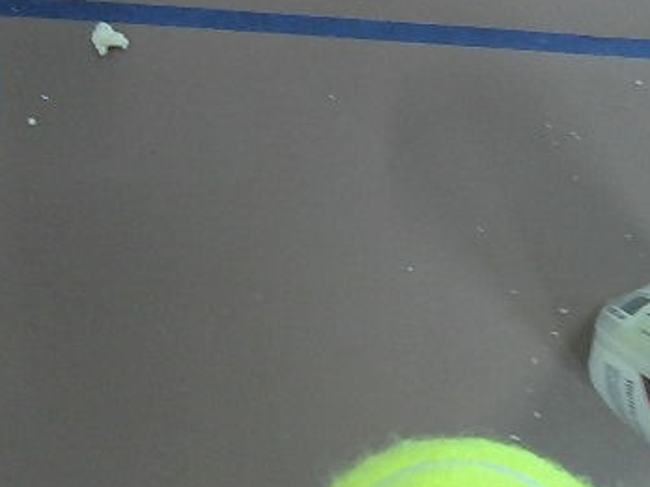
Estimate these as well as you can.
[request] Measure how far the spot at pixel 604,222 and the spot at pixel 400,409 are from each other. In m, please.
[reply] ~0.141 m
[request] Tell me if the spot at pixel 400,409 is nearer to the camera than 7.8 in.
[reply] No.
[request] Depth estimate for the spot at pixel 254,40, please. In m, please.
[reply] 0.422 m from the camera.
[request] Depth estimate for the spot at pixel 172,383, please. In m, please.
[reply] I'd estimate 0.441 m.
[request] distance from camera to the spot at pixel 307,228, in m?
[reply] Roughly 0.433 m.
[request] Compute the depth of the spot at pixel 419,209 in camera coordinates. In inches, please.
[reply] The depth is 17.0 in.
